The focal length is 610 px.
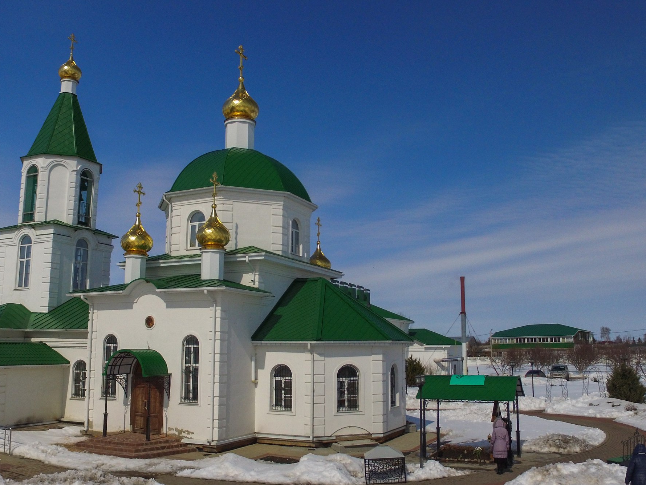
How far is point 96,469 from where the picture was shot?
14637 mm

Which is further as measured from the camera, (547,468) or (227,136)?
(227,136)

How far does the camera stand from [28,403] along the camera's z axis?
69.2ft

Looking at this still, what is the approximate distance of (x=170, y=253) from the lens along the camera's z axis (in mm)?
22424

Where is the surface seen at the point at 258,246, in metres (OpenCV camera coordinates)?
(-2.32, 0.13, 21.66)

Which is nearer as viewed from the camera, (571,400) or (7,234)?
(7,234)

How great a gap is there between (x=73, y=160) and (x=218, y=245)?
31.6ft

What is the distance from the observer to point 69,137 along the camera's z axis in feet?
82.1

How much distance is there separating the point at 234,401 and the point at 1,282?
42.1ft

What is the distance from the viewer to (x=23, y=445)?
53.9 ft

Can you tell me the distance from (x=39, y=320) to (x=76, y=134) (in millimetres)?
7790

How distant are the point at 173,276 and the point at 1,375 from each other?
6.68 meters

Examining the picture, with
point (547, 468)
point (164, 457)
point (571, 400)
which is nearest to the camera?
point (547, 468)

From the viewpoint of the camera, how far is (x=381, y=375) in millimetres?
18594

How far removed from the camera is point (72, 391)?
22.3 meters

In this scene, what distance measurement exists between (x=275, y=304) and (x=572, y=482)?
431 inches

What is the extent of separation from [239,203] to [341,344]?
22.0 feet

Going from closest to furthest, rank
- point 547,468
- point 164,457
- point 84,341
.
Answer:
point 547,468 < point 164,457 < point 84,341

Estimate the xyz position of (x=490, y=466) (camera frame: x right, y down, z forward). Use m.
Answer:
(4.18, 5.58, 15.02)

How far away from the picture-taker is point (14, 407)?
20.6m

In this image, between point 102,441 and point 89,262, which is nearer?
point 102,441

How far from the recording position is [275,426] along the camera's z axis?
18.3 meters

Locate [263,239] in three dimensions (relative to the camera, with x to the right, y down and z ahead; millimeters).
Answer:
(-2144, -87, 21763)
